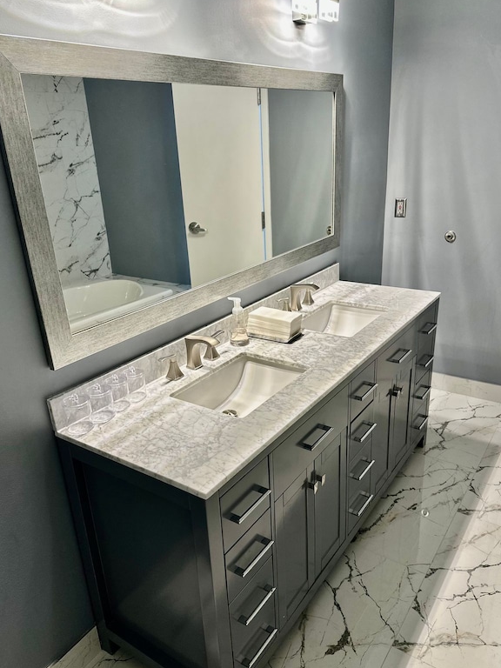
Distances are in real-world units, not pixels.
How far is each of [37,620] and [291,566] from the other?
76cm

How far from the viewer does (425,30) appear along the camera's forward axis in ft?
9.51

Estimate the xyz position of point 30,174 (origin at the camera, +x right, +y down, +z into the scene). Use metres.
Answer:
(-0.53, -0.38, 1.32)

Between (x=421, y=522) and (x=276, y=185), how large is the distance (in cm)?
155

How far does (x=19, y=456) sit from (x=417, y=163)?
8.64ft

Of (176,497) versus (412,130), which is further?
(412,130)

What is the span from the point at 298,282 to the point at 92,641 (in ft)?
5.40

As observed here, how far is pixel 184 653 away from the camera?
1.52m

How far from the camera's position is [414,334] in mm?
2350

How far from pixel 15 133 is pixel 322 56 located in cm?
162

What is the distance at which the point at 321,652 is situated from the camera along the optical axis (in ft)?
5.72

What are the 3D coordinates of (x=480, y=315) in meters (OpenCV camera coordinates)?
(1.33, -0.11, 3.14)

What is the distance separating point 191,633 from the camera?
145 centimetres

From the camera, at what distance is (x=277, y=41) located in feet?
6.96

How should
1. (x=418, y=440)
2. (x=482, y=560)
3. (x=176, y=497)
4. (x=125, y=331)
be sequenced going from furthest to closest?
(x=418, y=440), (x=482, y=560), (x=125, y=331), (x=176, y=497)

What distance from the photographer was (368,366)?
1.94 m

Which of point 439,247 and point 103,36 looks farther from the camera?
point 439,247

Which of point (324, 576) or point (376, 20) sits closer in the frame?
point (324, 576)

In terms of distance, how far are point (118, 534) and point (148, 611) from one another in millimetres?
251

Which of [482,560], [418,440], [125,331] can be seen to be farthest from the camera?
[418,440]

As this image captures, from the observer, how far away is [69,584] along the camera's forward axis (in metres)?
1.63

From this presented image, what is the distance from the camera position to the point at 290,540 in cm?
161

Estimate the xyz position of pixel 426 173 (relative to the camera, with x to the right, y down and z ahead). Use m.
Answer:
(1.00, -0.91, 3.09)
